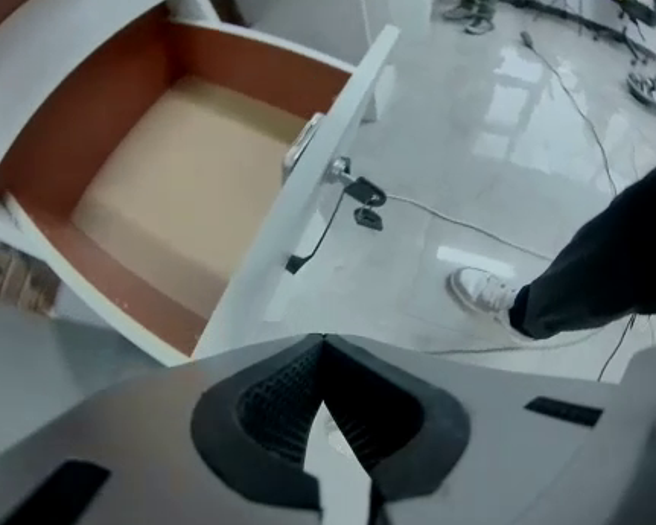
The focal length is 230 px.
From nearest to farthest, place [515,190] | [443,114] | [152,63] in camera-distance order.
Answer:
[152,63] → [515,190] → [443,114]

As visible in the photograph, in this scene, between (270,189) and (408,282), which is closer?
(270,189)

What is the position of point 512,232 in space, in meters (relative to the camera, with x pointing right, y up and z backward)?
(0.560, 0.073, -0.595)

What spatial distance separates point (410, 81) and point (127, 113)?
1.141 meters

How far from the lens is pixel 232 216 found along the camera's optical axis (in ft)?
0.804

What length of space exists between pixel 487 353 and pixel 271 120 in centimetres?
71.9

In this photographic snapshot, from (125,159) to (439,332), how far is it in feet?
2.396

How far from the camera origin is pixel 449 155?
2.314ft

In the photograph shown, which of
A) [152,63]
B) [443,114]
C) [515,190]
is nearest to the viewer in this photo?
[152,63]

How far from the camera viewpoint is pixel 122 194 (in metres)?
0.216

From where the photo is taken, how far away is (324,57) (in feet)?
0.569

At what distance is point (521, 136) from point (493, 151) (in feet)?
0.573

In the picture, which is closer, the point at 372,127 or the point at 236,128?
the point at 236,128

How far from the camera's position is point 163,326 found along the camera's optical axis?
15.0 cm

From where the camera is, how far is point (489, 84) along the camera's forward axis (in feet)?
2.504

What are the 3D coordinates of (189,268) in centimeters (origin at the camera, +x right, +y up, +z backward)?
(-15.0, -1.0, -22.9)

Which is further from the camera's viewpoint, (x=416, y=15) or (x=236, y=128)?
(x=416, y=15)

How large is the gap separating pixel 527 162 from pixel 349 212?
0.690 metres

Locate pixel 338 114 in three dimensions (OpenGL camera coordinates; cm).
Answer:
(0.6, 7.4, -10.1)

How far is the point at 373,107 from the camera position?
75.6cm

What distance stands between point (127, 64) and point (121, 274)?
24.9cm

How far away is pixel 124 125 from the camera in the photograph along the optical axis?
0.206 metres

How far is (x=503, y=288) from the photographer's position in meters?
0.501
